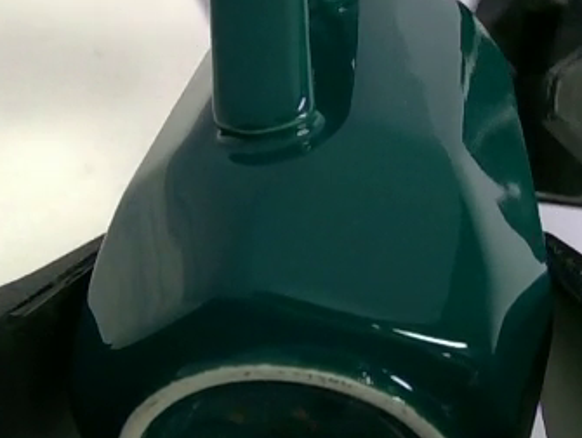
<question>Say which is nearer to the lens: the surface at 80,18 or the surface at 336,303.</question>
<answer>surface at 336,303</answer>
<question>How far is the surface at 75,245 away from the surface at 336,303 (centimeters)? A rough figure will do. Number only.</question>
<answer>48</answer>
<question>I'm wondering how far the surface at 268,193 is from the surface at 49,51. I need it in centimeters. A rough figure will do. Number only.</question>
<answer>54</answer>
